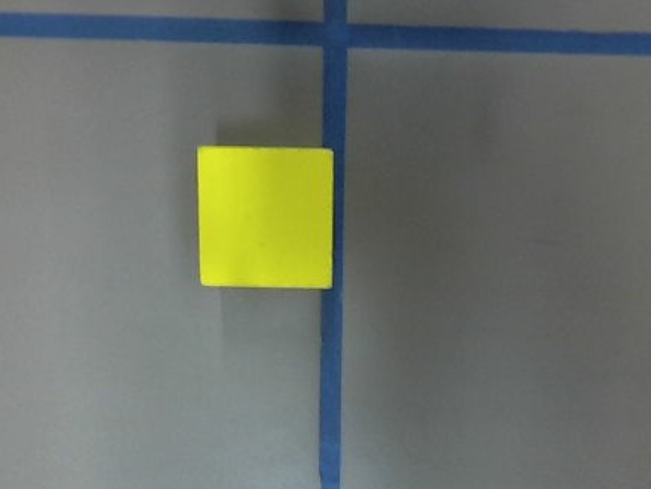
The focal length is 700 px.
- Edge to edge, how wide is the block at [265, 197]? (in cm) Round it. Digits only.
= 5
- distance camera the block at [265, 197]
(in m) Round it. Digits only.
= 0.26
